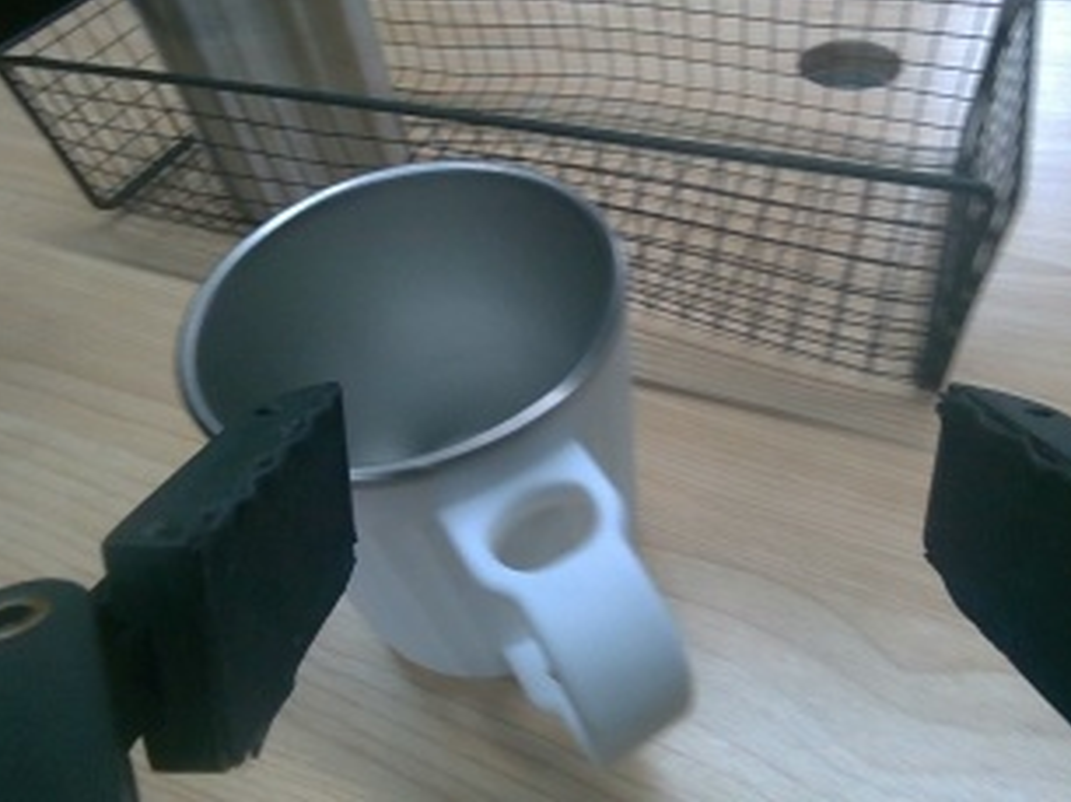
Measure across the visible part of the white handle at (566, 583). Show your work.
Physical size ≈ 4.6 cm
Edges: (516, 475), (641, 741)
Size in pixels = √((641 - 516)² + (741 - 475)²) = 294 px
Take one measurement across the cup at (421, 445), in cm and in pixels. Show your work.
Physical size ≈ 12.0 cm
Edges: (377, 174), (458, 672)
Size in pixels = √((458 - 377)² + (672 - 174)²) = 505 px
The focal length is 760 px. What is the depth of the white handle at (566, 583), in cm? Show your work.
Depth = focal length · physical size / size in pixels = 760 · 4.6 / 294 = 11.9 cm
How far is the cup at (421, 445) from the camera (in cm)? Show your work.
Depth = focal length · physical size / size in pixels = 760 · 12.0 / 505 = 18.1 cm
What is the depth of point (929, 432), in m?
0.230
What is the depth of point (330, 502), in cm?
8.7
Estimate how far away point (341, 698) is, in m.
0.198
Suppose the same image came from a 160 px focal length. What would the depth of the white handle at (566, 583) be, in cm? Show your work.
Depth = focal length · physical size / size in pixels = 160 · 4.6 / 294 = 2.5 cm
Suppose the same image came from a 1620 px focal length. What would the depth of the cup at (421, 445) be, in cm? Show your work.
Depth = focal length · physical size / size in pixels = 1620 · 12.0 / 505 = 38.5 cm
